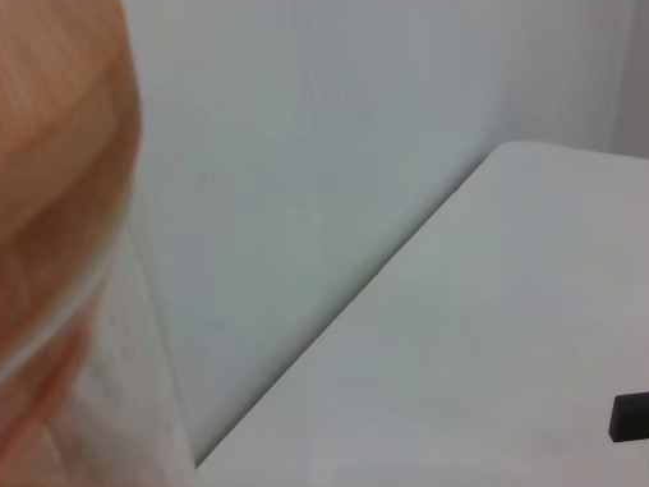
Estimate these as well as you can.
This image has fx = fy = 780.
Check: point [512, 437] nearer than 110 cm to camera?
yes
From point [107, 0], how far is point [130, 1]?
14 mm
